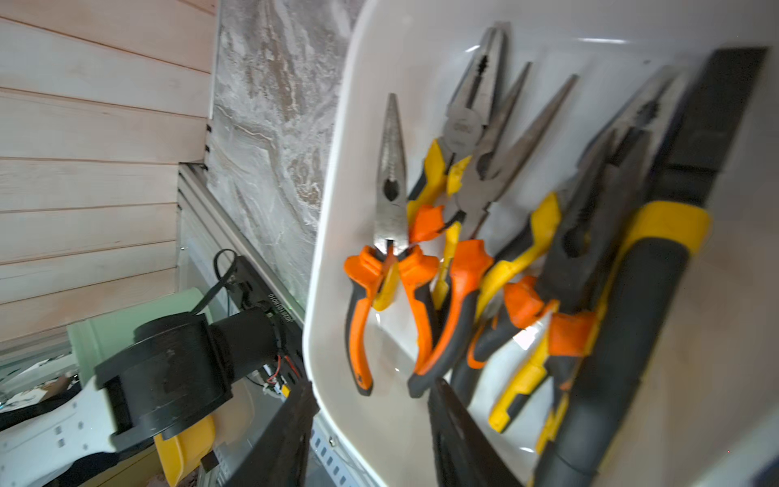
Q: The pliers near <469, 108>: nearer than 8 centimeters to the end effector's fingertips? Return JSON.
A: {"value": false}
